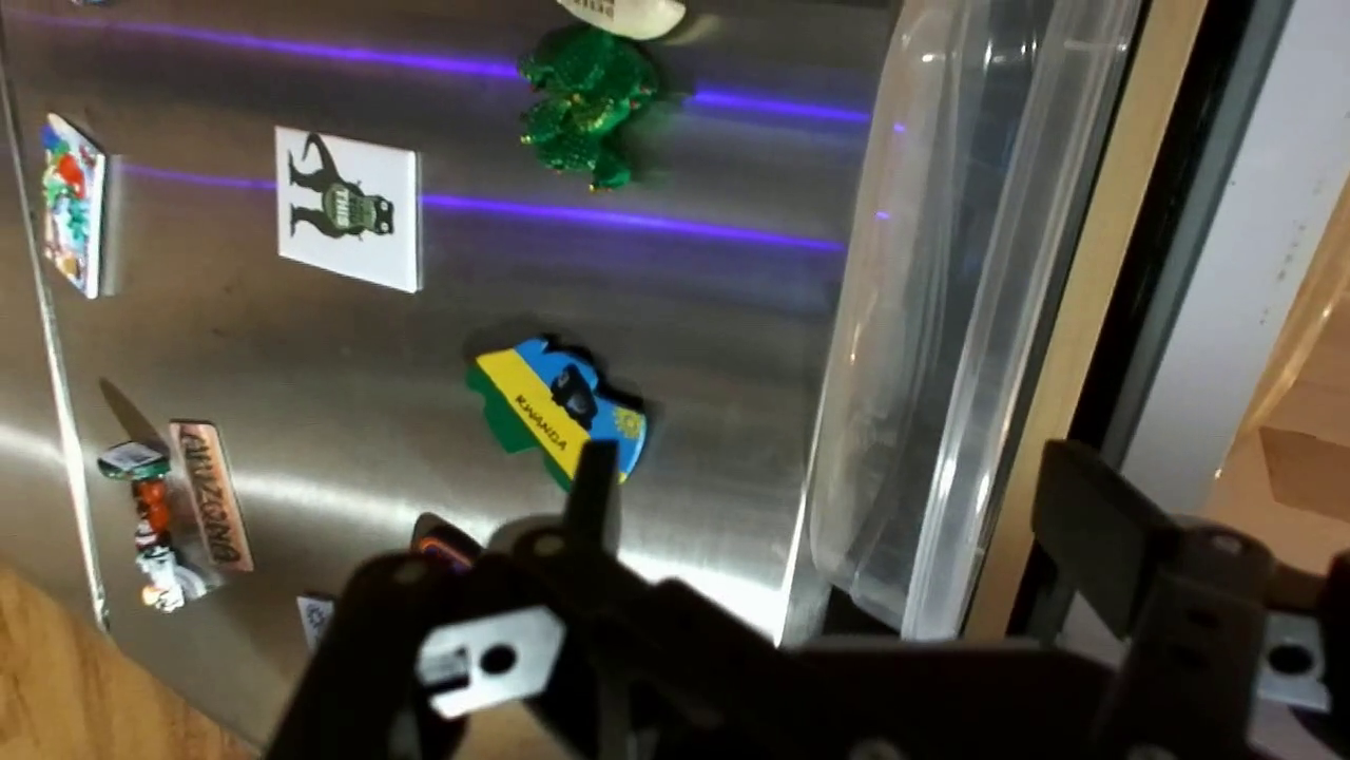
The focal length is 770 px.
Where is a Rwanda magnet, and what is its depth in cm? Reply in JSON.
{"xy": [560, 406], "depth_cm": 27.1}
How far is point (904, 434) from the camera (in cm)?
23.5
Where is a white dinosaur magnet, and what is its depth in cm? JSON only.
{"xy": [349, 207], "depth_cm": 29.7}
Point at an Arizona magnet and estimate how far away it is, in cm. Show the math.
Position in the image: (214, 495)
Edges: (189, 419), (230, 572)
Apparent size = sqrt((230 - 189)^2 + (572 - 419)^2) = 158 px
Real size: about 8.8 cm
Depth = focal length * real size / apparent size = 770 * 8.8 / 158 = 42.9 cm
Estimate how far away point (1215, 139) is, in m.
0.306
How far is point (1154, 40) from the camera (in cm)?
26.4
